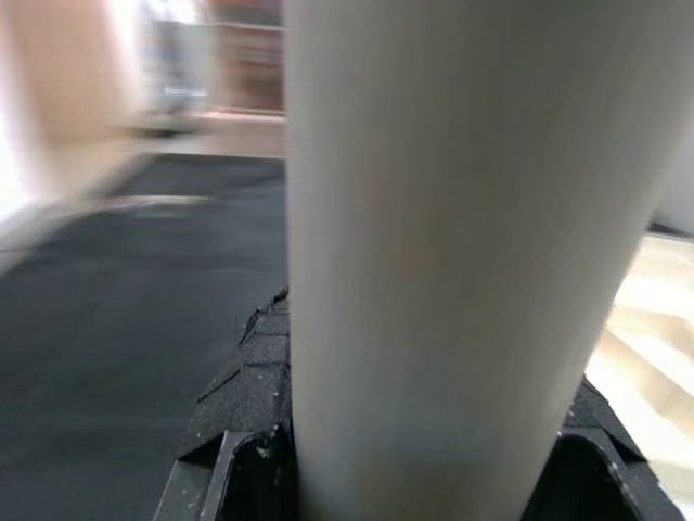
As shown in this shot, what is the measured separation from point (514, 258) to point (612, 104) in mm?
19

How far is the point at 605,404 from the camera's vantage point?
70 millimetres

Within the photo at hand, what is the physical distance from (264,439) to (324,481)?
0.036 ft

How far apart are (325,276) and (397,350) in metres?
0.013

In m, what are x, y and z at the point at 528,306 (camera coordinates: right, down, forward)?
(0.022, 0.006, 0.054)

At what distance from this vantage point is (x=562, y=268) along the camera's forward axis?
5.3cm

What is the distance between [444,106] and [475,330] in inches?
1.07

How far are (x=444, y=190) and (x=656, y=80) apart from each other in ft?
0.080

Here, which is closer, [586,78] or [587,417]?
[586,78]

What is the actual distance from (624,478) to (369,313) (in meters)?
0.042

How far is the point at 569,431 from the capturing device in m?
0.065

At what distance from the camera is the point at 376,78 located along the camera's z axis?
0.162 feet

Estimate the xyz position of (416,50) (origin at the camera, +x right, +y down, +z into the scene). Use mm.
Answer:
(7, -22, 47)

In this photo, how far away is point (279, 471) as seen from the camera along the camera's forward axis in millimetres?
60

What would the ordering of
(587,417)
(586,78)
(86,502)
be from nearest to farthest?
(586,78), (587,417), (86,502)

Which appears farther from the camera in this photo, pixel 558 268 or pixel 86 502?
pixel 86 502

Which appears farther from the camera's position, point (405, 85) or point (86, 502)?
point (86, 502)

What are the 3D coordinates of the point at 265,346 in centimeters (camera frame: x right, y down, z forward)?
(-1.4, 1.5, 7.4)

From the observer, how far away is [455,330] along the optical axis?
0.056 metres

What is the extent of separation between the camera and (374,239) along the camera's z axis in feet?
0.179

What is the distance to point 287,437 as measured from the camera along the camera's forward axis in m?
0.060

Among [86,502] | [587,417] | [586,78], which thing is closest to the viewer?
[586,78]

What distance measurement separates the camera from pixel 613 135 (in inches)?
1.90
